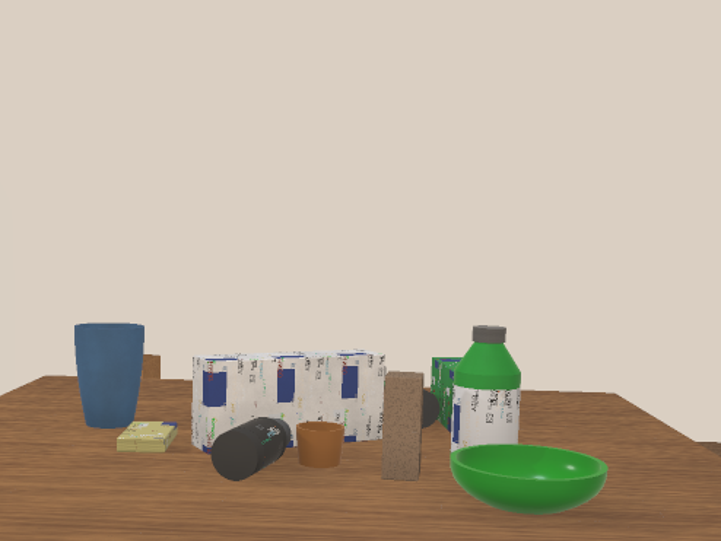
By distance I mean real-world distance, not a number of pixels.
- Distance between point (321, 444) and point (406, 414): 0.088 m
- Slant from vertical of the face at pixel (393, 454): 0°
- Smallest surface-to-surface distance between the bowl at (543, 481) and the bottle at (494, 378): 0.018 m
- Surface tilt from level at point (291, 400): 90°
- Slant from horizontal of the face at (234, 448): 90°
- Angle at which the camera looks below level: 2°
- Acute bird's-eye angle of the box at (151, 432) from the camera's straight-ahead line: 3°
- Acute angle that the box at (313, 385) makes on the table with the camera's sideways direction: 29°
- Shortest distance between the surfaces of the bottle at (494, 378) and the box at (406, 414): 0.032 m
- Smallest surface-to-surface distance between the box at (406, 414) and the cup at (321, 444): 0.040 m
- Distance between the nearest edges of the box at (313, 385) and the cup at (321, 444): 0.044 m
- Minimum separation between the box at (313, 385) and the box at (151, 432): 0.021 m
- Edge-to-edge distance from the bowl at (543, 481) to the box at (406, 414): 0.036 m
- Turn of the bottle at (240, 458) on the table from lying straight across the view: 74°
